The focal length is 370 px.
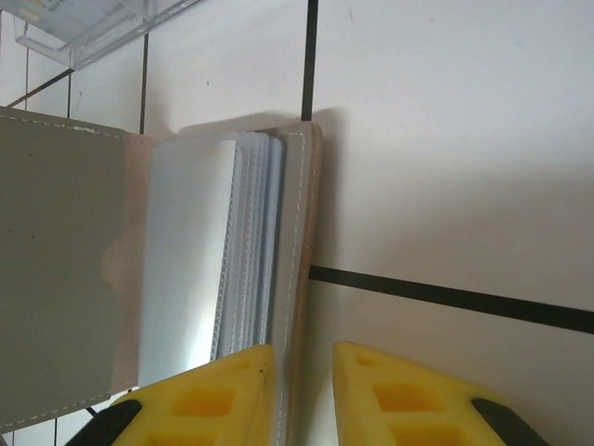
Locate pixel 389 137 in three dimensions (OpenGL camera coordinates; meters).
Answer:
(0.023, 0.022, -0.089)

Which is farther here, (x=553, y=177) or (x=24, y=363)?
(x=24, y=363)

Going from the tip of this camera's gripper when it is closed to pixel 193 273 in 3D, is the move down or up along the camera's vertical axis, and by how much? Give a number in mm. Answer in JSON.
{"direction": "up", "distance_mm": 20}

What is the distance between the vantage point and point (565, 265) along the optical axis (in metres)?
0.07

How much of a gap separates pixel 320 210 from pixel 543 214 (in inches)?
2.06

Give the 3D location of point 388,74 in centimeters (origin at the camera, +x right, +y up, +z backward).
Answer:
(2.2, 3.7, -8.9)

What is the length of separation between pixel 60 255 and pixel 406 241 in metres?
0.11

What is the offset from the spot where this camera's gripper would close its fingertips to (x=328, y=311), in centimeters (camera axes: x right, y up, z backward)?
(0.6, 1.1, -0.7)

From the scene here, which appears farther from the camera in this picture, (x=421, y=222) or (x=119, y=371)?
(x=119, y=371)

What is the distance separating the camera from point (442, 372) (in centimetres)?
8.0

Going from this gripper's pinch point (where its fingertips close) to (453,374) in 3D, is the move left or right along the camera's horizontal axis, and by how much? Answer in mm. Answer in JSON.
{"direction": "right", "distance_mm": 32}

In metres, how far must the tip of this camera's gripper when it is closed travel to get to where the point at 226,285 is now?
0.03

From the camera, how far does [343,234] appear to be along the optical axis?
0.10 m

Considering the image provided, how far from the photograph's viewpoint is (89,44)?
0.681 feet

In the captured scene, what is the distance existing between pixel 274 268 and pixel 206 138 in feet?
0.15

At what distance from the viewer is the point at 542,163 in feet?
0.23

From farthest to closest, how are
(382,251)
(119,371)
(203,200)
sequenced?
(119,371), (203,200), (382,251)

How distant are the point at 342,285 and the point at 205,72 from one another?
96mm

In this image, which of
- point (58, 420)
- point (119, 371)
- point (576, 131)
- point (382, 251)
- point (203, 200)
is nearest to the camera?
point (576, 131)

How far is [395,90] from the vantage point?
88 mm

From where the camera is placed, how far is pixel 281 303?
99mm

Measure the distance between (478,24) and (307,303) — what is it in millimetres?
78

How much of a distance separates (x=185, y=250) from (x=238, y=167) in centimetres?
3.6

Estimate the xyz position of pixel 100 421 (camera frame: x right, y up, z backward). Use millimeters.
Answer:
(-32, -31, -59)

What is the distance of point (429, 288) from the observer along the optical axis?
82mm

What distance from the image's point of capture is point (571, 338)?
0.215 ft

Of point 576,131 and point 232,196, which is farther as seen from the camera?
point 232,196
